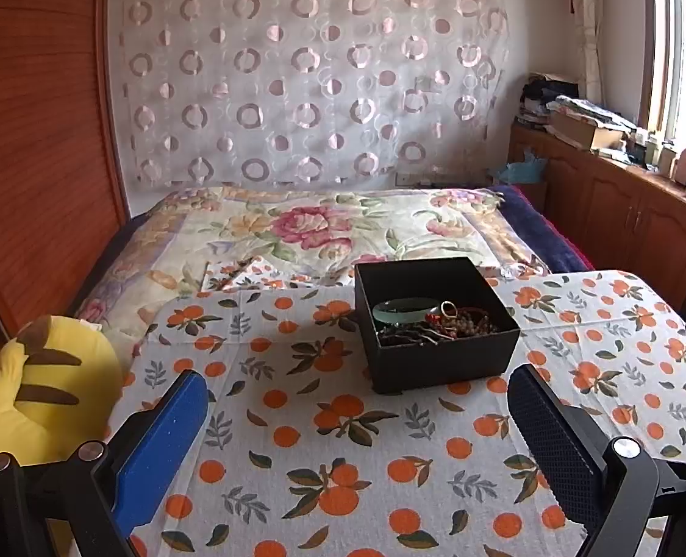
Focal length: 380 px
Question: Judge whether the floral quilt at (335, 222) lies more than 0.8 m away from the camera.
Answer: yes

Question: what depth is the orange-print cloth at (360, 461) at
Tell me briefly.
Answer: It's about 0.26 m away.

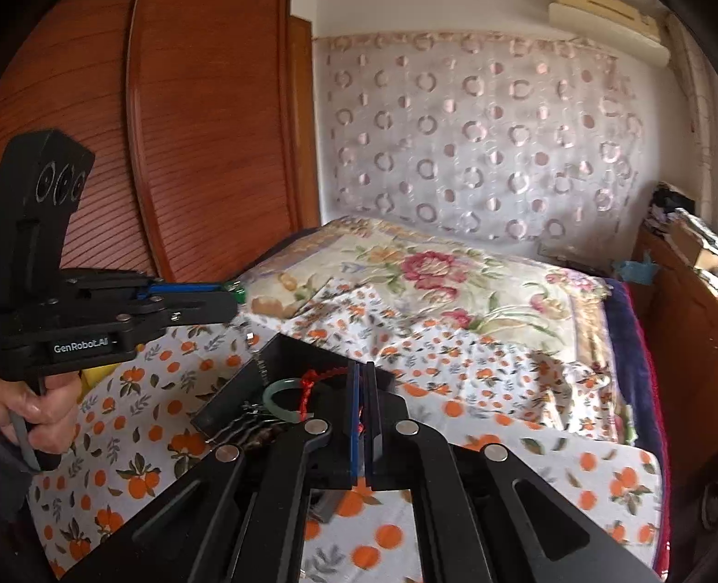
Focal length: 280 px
Question: Judge whether the black box at (289, 354) lies more than 0.57 m away from the camera.
Answer: no

Question: what depth is the spot at (570, 266) at
Tell me briefly.
Answer: It's about 1.52 m away.

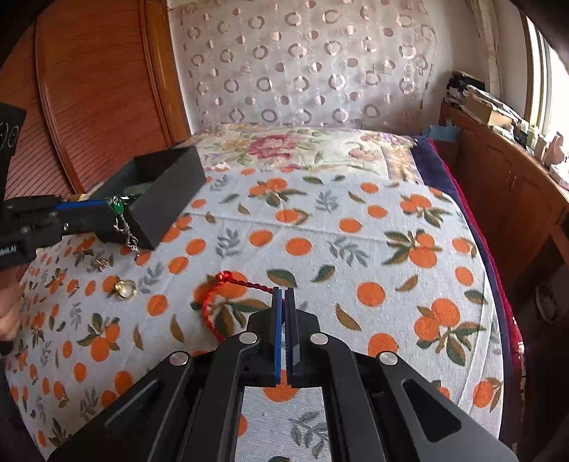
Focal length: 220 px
Question: Judge whether the spot at (214, 260) lies more than 0.09 m away from the camera.
Answer: yes

Question: what depth is the orange-print bedspread at (356, 249) at
Tell me briefly.
Answer: It's about 0.18 m away.

